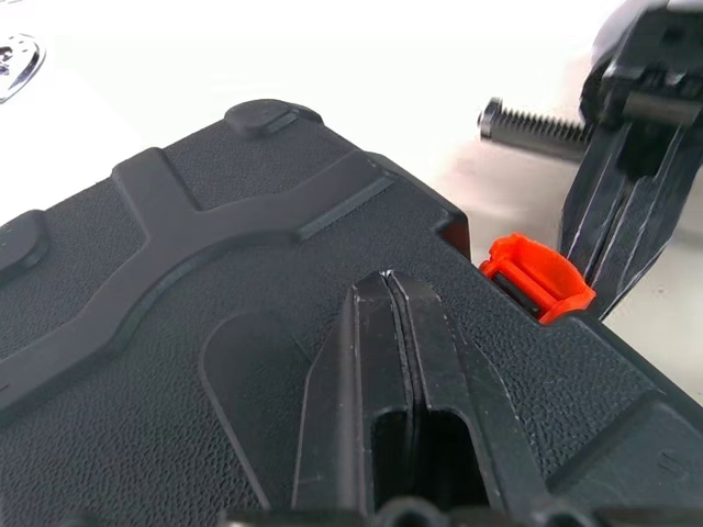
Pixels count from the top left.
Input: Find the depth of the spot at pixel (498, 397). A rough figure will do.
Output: 7 centimetres from the camera.
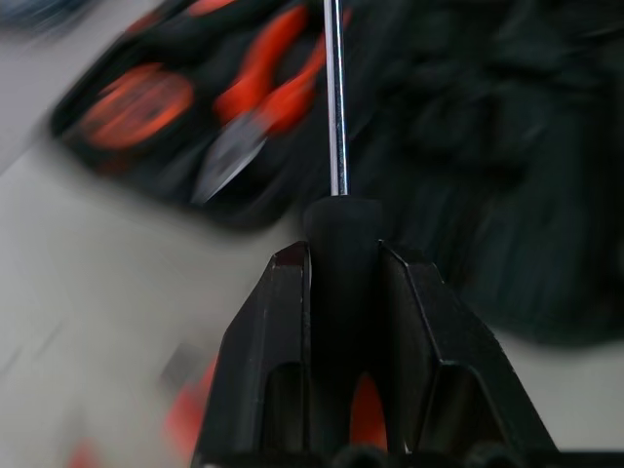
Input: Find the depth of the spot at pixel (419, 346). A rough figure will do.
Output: 6 centimetres from the camera.
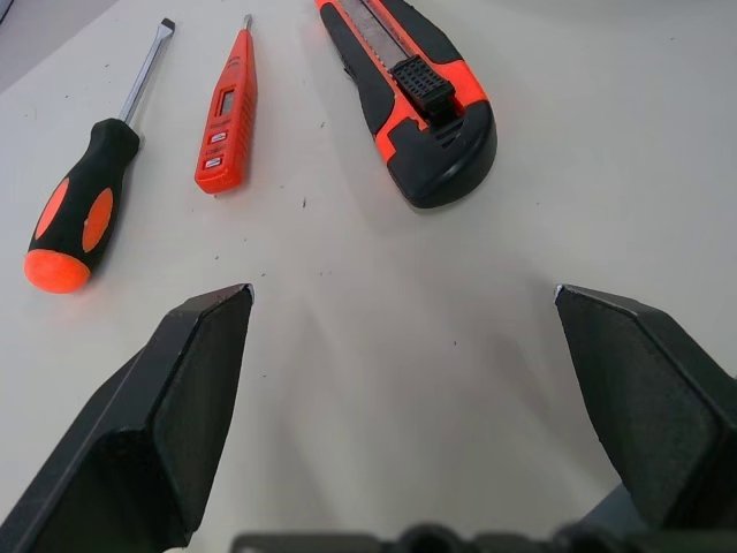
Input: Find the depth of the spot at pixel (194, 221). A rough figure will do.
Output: 16 centimetres from the camera.
